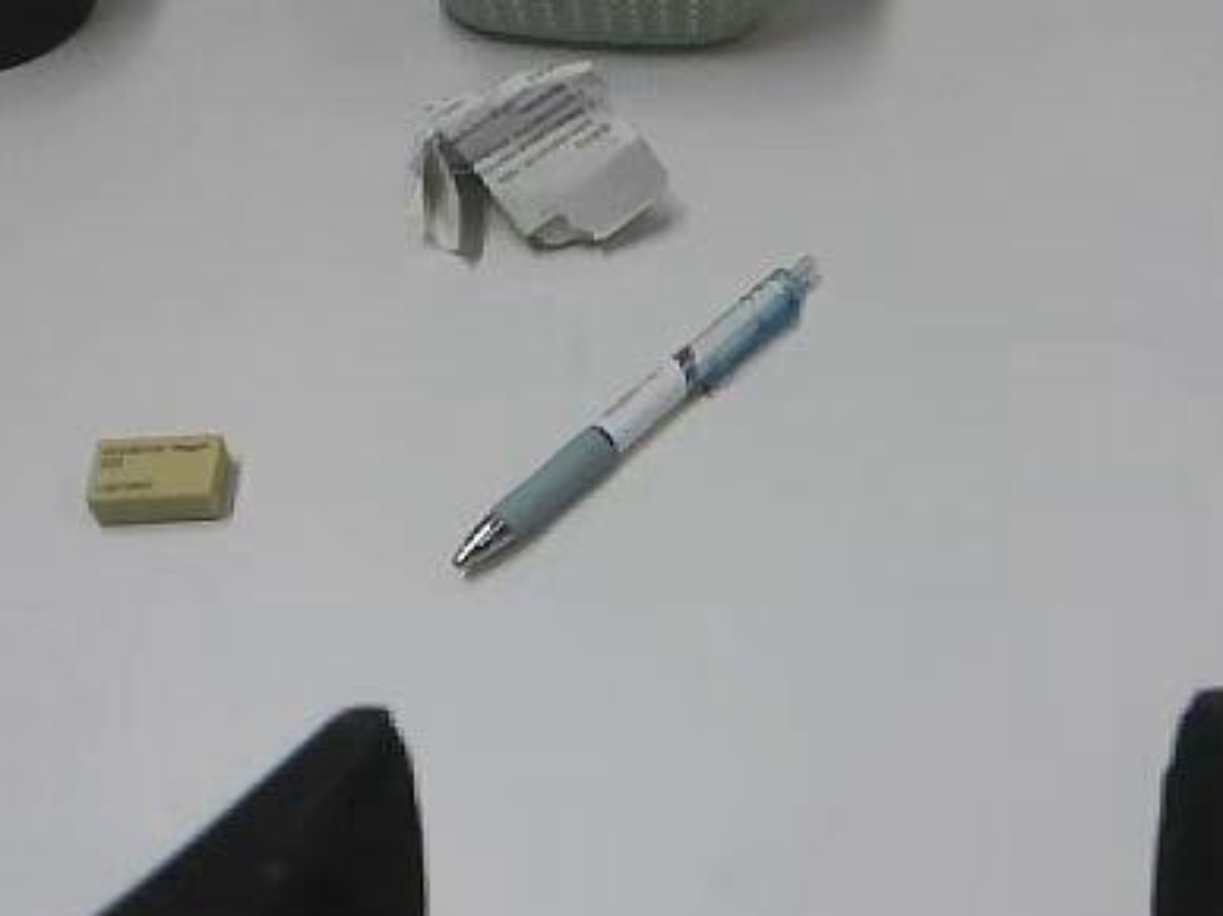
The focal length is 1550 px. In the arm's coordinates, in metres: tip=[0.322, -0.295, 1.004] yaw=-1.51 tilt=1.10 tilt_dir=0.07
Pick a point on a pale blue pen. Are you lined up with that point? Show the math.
Pale blue pen: at (769, 307)
Where the gripper would land if lowered straight down: below the picture
Offset right in the picture ≈ -0.005 m
Offset up in the picture ≈ 0.268 m
Picture right, in the arm's axes = (cos(yaw), sin(yaw)) = (cos(-1.51), sin(-1.51)) = (0.061, -0.998)
Picture up, in the arm's axes = (-sin(yaw), cos(yaw)) = (0.998, 0.061)
Move = offset right · picture right + offset up · picture up = -0.005 · (0.061, -0.998) + 0.268 · (0.998, 0.061) = (0.267, 0.021) m
New position = tip + move = (0.322, -0.295) + (0.267, 0.021) = (0.589, -0.274) m
Distance to move = √(0.267² + 0.021²) = 0.268 m
Lined up (within 0.02 m)? 0.268 ≥ 0.02, so no
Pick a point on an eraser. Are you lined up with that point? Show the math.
Eraser: at (146, 481)
Where the gripper would land if lowered straight down: below the picture
Offset right in the picture ≈ -0.165 m
Offset up in the picture ≈ 0.201 m
Picture right, in the arm's axes = (cos(yaw), sin(yaw)) = (cos(-1.51), sin(-1.51)) = (0.061, -0.998)
Picture up, in the arm's axes = (-sin(yaw), cos(yaw)) = (0.998, 0.061)
Move = offset right · picture right + offset up · picture up = -0.165 · (0.061, -0.998) + 0.201 · (0.998, 0.061) = (0.191, 0.177) m
New position = tip + move = (0.322, -0.295) + (0.191, 0.177) = (0.513, -0.118) m
Distance to move = √(0.191² + 0.177²) = 0.260 m
Lined up (within 0.02 m)? 0.260 ≥ 0.02, so no
